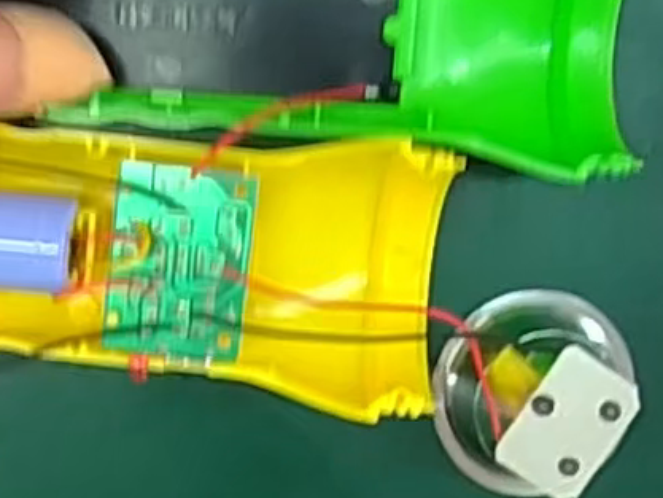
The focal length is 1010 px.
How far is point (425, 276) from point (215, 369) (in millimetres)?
51

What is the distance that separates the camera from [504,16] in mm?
209

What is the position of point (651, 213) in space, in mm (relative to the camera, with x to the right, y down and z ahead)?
(70, -8, 225)

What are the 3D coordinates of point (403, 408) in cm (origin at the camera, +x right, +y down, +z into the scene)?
(1.3, 3.0, 19.5)

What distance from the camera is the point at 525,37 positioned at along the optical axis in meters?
0.211

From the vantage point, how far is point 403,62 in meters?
0.201

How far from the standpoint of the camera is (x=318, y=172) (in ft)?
0.664

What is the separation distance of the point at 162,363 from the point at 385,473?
0.063 m

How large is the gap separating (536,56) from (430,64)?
25mm

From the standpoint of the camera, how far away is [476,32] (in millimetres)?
207

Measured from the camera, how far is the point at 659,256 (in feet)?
0.752

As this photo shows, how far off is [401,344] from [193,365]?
0.046 meters

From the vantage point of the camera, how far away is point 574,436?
0.669ft

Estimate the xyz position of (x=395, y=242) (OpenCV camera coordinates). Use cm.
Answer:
(1.3, -0.1, 21.2)

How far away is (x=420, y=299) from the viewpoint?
0.215 metres

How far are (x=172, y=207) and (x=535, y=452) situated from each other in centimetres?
8.6

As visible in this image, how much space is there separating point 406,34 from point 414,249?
0.045 m

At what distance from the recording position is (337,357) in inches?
8.16
